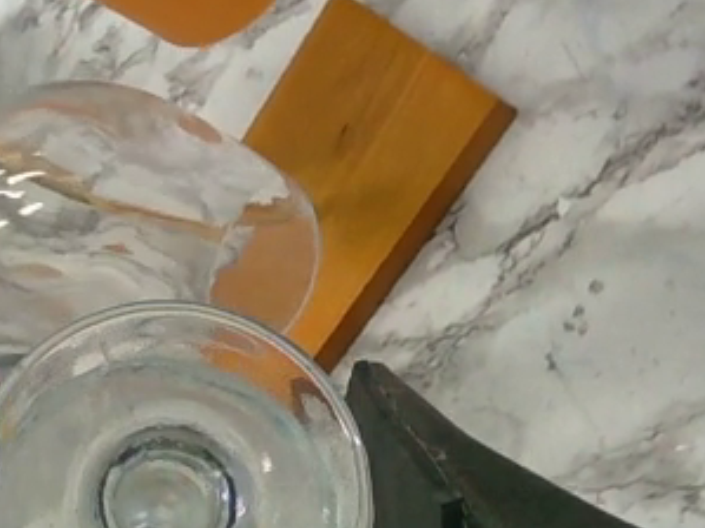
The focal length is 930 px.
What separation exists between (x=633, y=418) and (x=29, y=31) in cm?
53.4

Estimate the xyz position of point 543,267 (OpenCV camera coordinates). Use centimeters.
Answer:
(7.8, 0.1, 40.5)

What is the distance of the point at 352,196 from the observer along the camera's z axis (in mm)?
446

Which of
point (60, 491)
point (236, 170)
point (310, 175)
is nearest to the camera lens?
point (60, 491)

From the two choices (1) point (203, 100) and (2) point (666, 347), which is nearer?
(2) point (666, 347)

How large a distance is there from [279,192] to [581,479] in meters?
0.191

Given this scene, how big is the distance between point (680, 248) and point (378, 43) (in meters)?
0.169

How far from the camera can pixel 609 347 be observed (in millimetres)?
383

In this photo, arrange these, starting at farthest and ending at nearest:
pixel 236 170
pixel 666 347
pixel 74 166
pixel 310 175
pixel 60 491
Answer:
1. pixel 310 175
2. pixel 666 347
3. pixel 236 170
4. pixel 74 166
5. pixel 60 491

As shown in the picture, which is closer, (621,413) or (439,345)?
(621,413)

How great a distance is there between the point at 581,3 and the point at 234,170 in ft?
0.742

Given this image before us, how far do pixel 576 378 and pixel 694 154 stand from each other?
9.8 centimetres

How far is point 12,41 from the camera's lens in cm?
70.2

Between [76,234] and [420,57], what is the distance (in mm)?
250

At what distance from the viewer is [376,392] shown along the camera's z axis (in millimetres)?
129

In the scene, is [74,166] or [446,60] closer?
[74,166]

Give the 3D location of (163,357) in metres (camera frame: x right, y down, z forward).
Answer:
(-0.026, 0.013, 0.127)

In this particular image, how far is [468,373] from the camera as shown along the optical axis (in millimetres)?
417

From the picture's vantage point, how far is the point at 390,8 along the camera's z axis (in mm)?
478

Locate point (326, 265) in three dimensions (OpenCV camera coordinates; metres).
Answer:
(-0.014, 0.001, 0.449)

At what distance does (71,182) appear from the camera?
0.726 feet

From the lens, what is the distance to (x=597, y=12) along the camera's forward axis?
1.346ft

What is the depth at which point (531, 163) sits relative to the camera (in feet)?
1.368
